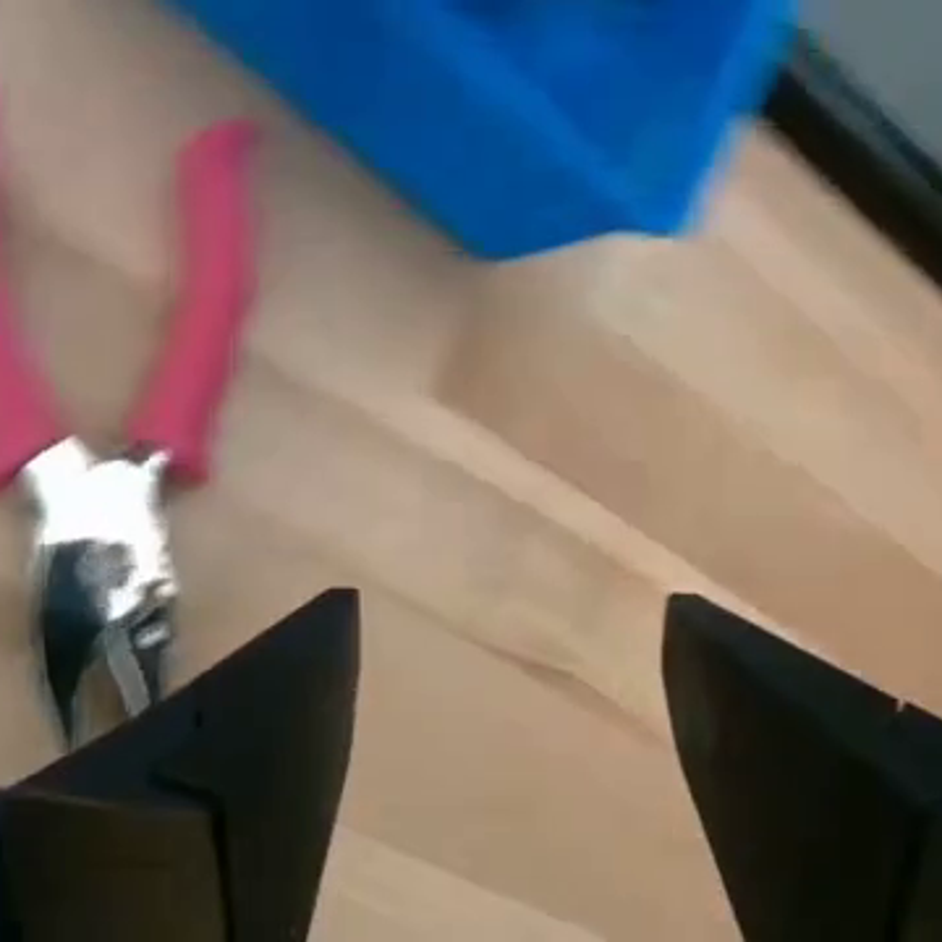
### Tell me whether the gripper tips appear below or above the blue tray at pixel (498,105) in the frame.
below

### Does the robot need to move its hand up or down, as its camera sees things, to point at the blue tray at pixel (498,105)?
up

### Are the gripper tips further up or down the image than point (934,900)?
up

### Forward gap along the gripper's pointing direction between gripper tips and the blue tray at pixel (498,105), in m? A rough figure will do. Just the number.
0.08

